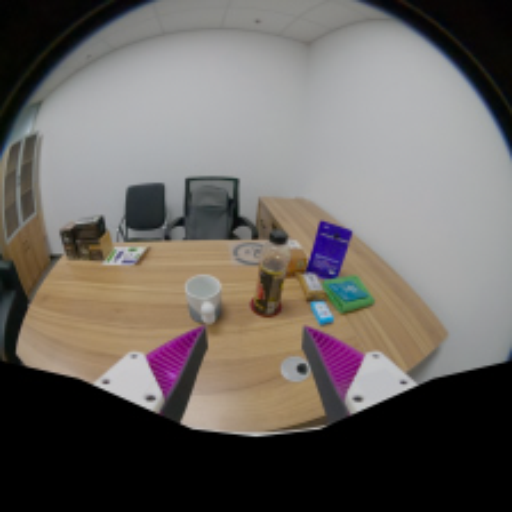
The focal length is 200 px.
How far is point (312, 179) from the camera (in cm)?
163.3
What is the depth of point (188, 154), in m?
1.504
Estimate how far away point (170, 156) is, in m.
1.470
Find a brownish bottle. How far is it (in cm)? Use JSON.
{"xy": [270, 282], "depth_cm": 46.6}
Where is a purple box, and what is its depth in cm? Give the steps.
Pixel: (332, 245)
Edge pixels: (313, 247), (344, 257)
Apparent span = sqrt((344 - 313)^2 + (257 - 247)^2) = 33 px
Physical span: about 11.5 cm
Distance from the camera = focal length * physical span / apparent span = 200 * 11.5 / 33 = 69.7 cm
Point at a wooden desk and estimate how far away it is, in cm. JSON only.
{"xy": [115, 314], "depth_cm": 43.7}
